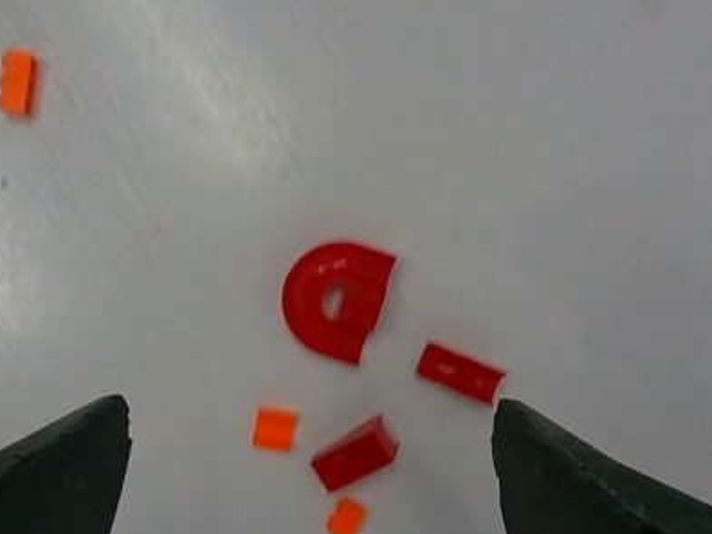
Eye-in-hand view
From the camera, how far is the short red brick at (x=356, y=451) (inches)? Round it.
Estimated at 11 in.
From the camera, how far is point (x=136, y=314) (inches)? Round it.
Estimated at 11 in.
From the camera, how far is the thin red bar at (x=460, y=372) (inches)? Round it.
Estimated at 11 in.
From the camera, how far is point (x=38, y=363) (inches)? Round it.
Estimated at 11 in.
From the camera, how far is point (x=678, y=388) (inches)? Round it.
Estimated at 12 in.
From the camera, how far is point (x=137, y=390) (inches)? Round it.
Estimated at 11 in.
